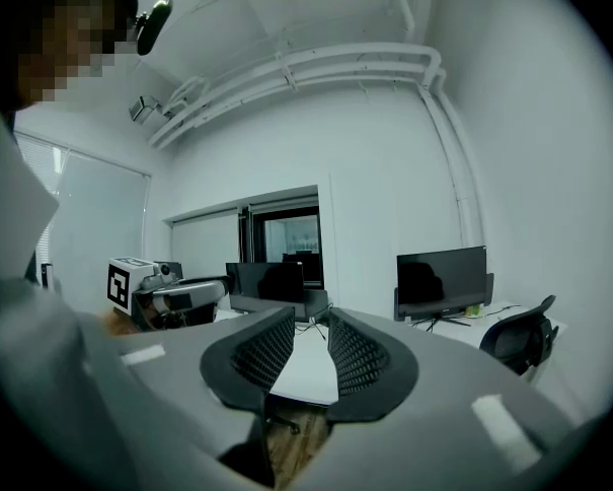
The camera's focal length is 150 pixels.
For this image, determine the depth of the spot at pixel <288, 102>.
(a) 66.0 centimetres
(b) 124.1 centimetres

b

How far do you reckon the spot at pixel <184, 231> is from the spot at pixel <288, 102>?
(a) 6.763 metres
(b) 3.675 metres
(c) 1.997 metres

c

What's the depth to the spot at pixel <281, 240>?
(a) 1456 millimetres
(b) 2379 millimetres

a

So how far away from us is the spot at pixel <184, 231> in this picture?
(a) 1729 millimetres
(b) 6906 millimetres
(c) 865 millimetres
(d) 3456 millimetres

a

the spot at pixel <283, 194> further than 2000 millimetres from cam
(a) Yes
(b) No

b

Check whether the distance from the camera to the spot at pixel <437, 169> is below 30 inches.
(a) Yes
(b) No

b

